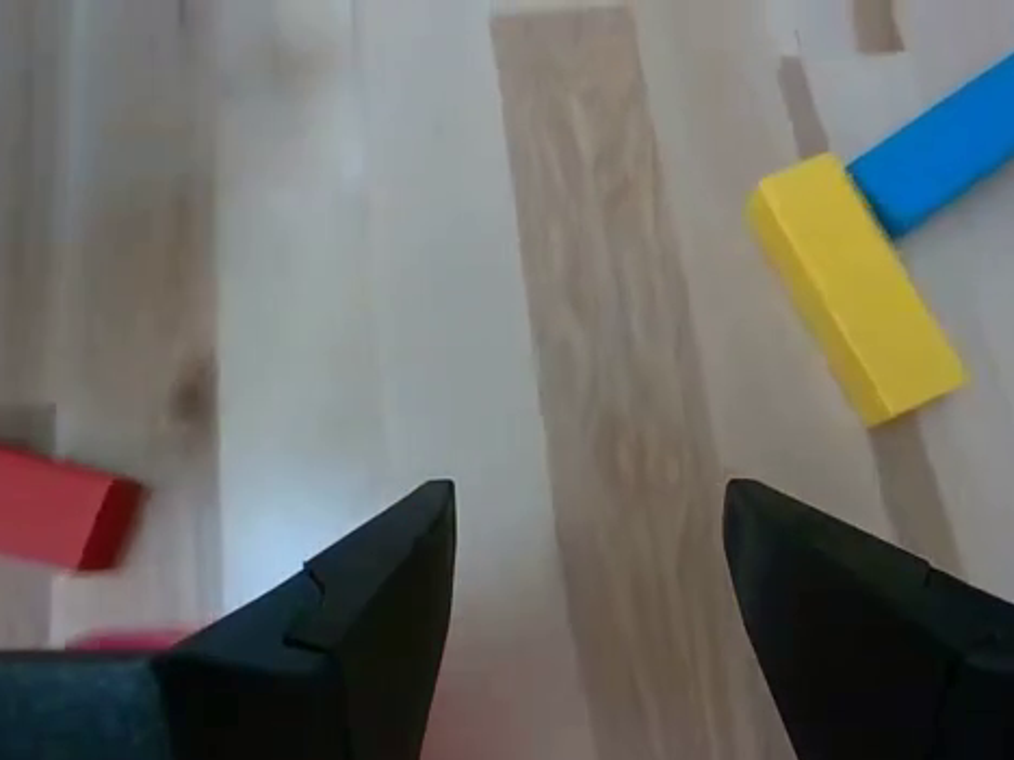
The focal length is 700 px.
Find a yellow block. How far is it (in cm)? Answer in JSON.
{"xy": [893, 360], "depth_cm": 18.4}
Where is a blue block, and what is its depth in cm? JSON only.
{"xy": [999, 115], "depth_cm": 20.4}
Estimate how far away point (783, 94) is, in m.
0.22
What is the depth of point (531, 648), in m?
0.18
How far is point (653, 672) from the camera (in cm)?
17.8
